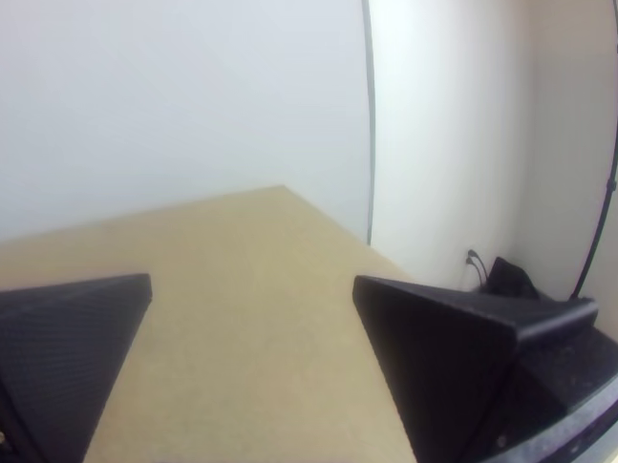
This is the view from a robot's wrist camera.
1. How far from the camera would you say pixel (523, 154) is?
1218 mm
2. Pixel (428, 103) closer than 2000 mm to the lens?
yes
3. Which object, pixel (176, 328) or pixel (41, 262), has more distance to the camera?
pixel (41, 262)
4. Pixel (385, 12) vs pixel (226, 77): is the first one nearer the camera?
no
